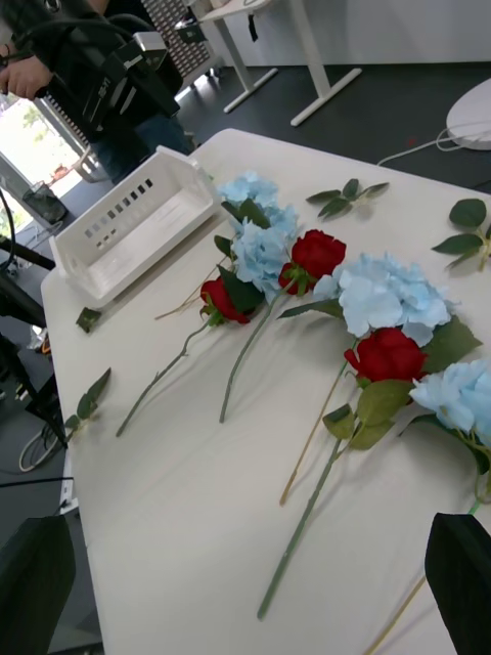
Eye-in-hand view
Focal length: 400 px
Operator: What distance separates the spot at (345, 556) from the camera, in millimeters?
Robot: Looks like 375 millimeters.
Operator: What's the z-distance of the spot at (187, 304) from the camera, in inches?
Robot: The depth is 29.4 inches.
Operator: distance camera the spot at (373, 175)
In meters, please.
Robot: The camera is 0.711 meters from the spot at (373, 175).
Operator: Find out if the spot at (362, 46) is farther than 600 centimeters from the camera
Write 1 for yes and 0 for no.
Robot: 0
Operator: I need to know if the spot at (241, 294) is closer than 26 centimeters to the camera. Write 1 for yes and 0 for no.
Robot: 0
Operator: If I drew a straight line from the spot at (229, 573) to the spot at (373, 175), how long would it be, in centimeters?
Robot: Somewhere around 65.4 centimeters.
